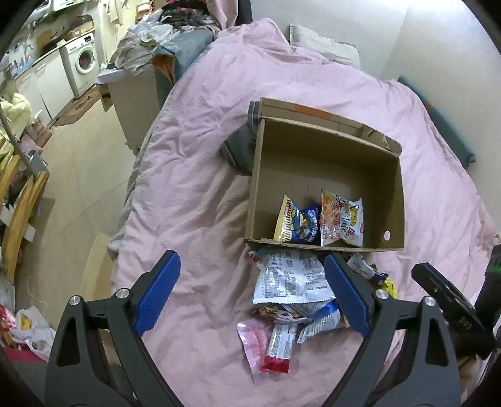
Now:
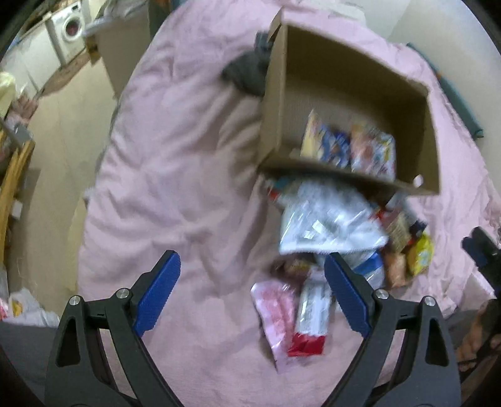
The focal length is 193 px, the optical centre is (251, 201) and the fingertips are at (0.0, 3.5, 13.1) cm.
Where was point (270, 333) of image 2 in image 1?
[248, 355]
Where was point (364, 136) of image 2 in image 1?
[333, 206]
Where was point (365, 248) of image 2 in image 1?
[319, 300]
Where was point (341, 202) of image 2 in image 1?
[302, 267]
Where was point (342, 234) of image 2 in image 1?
[299, 291]
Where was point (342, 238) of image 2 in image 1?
[300, 294]
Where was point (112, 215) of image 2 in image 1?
[139, 271]
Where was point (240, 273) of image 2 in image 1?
[229, 314]
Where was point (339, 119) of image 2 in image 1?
[314, 192]
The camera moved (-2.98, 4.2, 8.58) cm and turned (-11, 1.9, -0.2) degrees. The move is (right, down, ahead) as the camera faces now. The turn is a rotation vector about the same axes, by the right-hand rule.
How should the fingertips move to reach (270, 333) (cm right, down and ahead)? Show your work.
In image 1: (248, 355)
Lens distortion: too large to triangulate
Depth by eye ≈ 15.7 cm
Right of the camera ≈ 1.8 cm
Down from the camera ≈ 13.0 cm
From the fingertips = (right, down, depth) - fingertips = (1.8, 13.0, 15.7) - (0.0, 3.5, 13.1) = (1.8, 9.5, 2.6) cm
Between the fingers? no
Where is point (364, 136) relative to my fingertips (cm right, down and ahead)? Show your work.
In image 1: (333, 206)
Lens distortion: too large to triangulate
Depth by eye ≈ 23.6 cm
Right of the camera ≈ 16.4 cm
Down from the camera ≈ -9.5 cm
From the fingertips = (right, down, depth) - fingertips = (16.4, -9.5, 23.6) - (0.0, 3.5, 13.1) = (16.4, -13.0, 10.5) cm
Between the fingers? no
